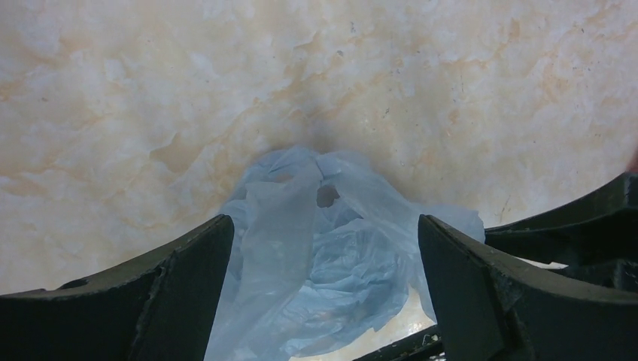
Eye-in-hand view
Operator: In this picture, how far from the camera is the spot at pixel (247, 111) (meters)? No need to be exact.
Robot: 0.28
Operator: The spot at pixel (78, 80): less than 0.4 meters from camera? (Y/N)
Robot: Y
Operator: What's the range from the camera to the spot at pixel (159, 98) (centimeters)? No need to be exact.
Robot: 26
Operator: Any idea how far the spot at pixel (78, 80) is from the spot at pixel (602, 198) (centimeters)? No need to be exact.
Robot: 35
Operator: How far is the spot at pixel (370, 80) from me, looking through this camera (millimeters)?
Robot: 301
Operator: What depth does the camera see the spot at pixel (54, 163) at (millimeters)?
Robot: 249
